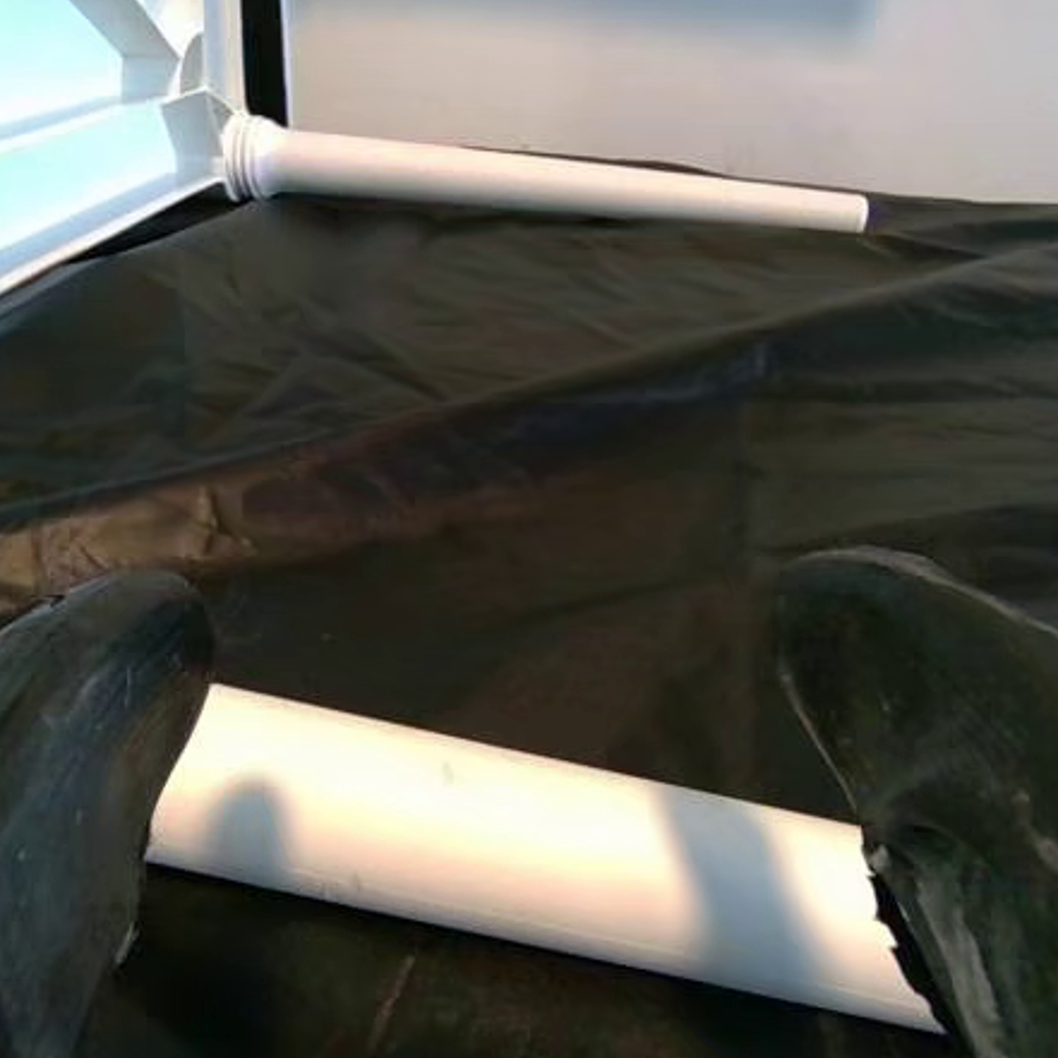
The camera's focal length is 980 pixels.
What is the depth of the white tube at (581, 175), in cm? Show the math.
True span ≈ 32.9 cm
Endpoints: (225, 156), (802, 188)
Span in pixels = √((802 - 225)² + (188 - 156)²) = 578 px
Depth = focal length · true span / span in pixels = 980 · 32.9 / 578 = 55.8 cm
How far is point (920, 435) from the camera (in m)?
0.32
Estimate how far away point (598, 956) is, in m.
0.15
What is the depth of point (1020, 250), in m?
0.51
